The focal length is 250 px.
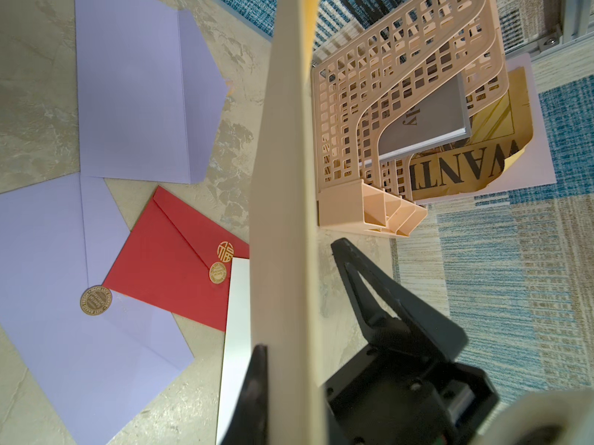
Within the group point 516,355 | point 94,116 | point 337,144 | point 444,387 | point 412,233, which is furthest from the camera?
point 412,233

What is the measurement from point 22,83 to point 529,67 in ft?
2.434

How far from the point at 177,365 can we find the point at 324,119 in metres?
0.444

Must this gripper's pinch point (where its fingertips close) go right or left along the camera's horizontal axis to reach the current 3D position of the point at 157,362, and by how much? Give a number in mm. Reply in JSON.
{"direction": "left", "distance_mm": 134}

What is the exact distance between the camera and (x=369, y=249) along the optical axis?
2.005 ft

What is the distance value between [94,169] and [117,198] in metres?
0.032

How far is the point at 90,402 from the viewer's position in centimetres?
20.3

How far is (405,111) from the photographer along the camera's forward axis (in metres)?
0.469

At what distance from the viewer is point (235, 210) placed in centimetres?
33.8

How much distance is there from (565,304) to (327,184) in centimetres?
51.3

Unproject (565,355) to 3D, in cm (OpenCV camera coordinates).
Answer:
(50.7, 23.7, 54.2)

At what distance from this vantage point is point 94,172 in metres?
0.219

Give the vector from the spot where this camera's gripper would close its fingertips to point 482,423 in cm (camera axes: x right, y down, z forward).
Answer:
(9.7, 4.0, 3.4)

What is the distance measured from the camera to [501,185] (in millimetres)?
507

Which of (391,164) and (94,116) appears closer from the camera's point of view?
(94,116)

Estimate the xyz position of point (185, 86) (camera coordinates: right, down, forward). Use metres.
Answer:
(-0.142, -0.161, 0.297)

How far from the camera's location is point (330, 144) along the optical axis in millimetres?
474

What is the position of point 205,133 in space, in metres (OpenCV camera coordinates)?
(-0.116, -0.105, 0.301)

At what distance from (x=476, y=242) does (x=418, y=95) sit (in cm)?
37.7

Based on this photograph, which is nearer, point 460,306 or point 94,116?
point 94,116

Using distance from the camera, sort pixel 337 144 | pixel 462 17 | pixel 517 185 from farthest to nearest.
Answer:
pixel 517 185 > pixel 337 144 > pixel 462 17

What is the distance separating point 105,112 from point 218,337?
26.5 cm

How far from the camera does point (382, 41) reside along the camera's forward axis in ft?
1.397

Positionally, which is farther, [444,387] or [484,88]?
[484,88]

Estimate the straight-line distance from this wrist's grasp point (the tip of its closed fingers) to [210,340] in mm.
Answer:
232

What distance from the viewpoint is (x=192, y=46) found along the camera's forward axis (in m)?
0.306

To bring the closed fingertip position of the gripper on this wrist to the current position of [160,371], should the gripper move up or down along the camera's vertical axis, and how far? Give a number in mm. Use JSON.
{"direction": "down", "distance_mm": 96}
